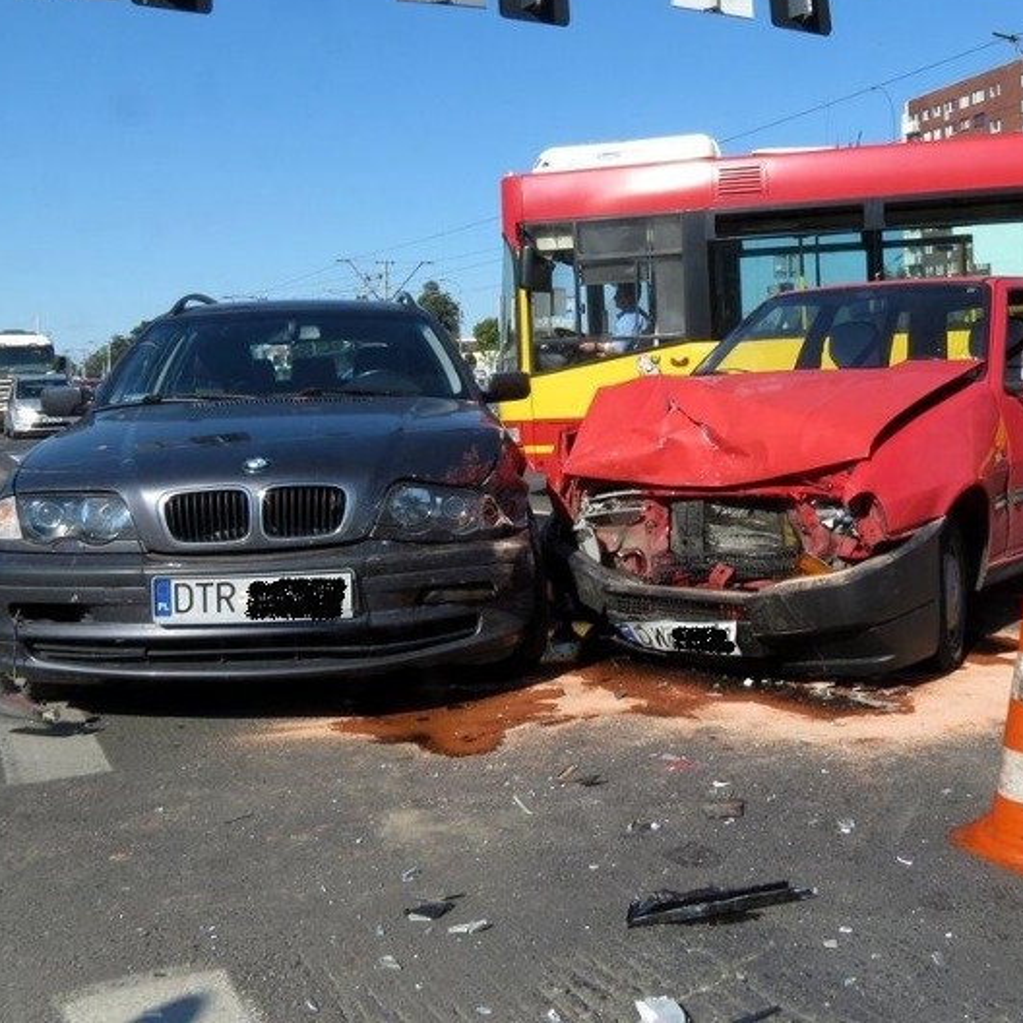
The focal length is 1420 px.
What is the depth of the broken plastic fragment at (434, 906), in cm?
335.5
